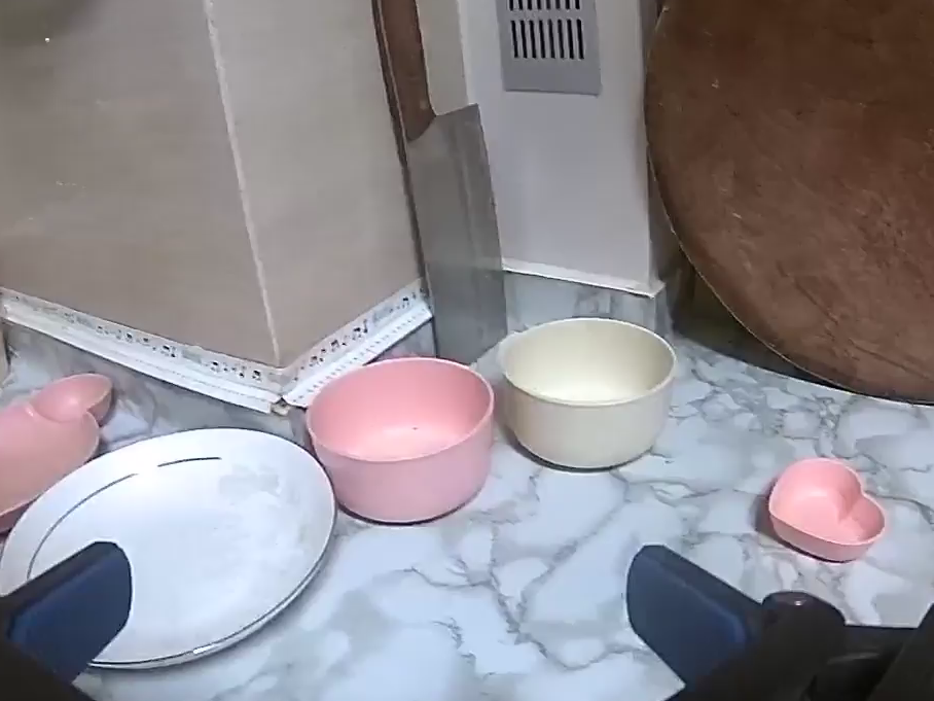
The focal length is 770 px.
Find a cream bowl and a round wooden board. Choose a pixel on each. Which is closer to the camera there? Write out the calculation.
Cream bowl: pixel (584, 379), depth ~ 52.6 cm
Round wooden board: pixel (904, 100), depth ~ 37.0 cm
Comparison: 37.0 < 52.6
Answer: round wooden board
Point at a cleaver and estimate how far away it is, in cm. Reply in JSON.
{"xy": [441, 151], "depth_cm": 53.0}
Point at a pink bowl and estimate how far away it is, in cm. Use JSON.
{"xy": [401, 434], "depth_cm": 50.7}
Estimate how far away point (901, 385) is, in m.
0.461
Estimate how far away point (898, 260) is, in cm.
42.2
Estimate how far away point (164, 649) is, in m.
0.375
